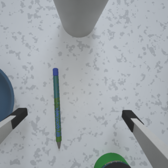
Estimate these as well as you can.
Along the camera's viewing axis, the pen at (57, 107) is 12.3 centimeters out.
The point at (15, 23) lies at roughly 13.2 centimeters from the camera.
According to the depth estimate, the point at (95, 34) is 14.2 centimeters from the camera.
